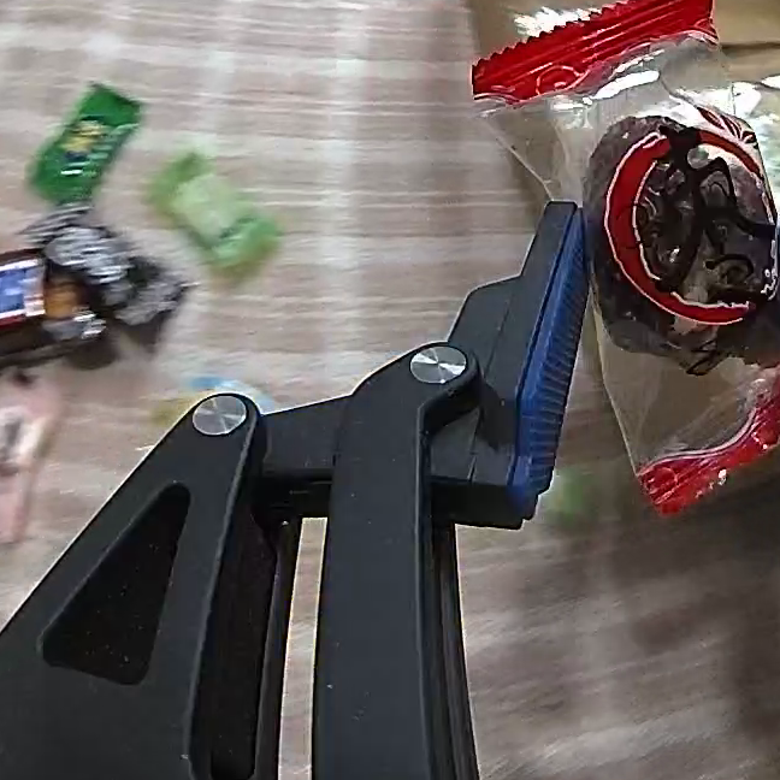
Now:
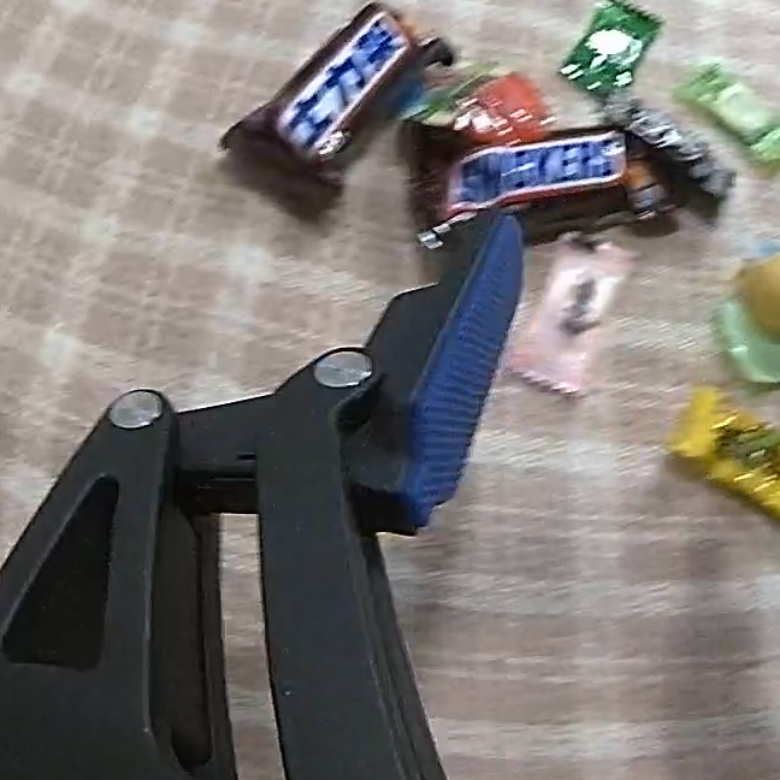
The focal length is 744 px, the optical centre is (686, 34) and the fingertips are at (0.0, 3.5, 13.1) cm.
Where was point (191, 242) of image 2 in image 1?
out of view
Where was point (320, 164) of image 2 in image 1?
out of view
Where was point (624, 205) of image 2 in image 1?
[48, 337]
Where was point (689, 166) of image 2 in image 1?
[103, 290]
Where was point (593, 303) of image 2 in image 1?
[20, 446]
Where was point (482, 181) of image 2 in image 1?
out of view
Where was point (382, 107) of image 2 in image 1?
out of view
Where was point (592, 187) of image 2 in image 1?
[7, 320]
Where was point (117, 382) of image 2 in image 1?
out of view
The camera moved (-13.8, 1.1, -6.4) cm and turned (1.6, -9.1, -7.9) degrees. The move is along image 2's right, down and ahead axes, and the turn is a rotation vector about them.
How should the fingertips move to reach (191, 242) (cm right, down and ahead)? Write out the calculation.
In image 1: out of view, so can't triangulate
Estimated depth ≈ 16.3 cm
Right of the camera ≈ -13.4 cm
Down from the camera ≈ 5.6 cm
Offset = (right, down, depth) - fingertips = (-13.4, 5.6, 16.3) - (0.0, 3.5, 13.1) = (-13.4, 2.1, 3.2) cm
Would the fingertips close on that exact spot? no
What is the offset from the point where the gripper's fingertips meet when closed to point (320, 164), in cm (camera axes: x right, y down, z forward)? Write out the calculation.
In image 1: out of view, so can't triangulate
Estimated depth ≈ 18.3 cm
Right of the camera ≈ -10.0 cm
Down from the camera ≈ 3.5 cm
Offset = (right, down, depth) - fingertips = (-10.0, 3.5, 18.3) - (0.0, 3.5, 13.1) = (-10.0, 0.0, 5.2) cm
Would the fingertips close on that exact spot? no
